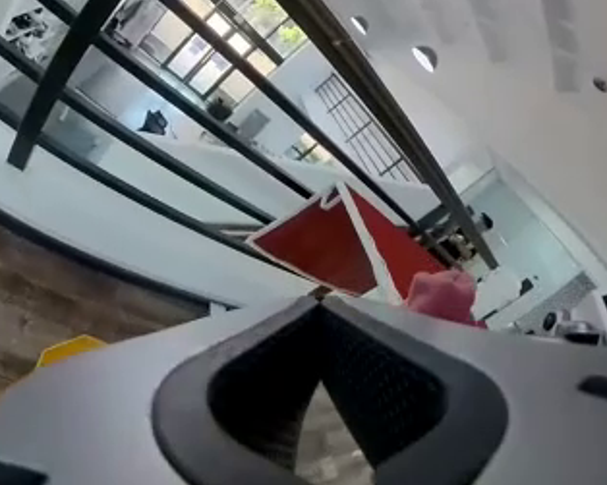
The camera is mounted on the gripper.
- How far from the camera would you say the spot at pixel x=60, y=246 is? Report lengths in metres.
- 0.75 metres
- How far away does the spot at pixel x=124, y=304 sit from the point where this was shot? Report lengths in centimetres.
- 91 centimetres
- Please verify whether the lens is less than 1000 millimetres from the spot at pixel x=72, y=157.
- Yes
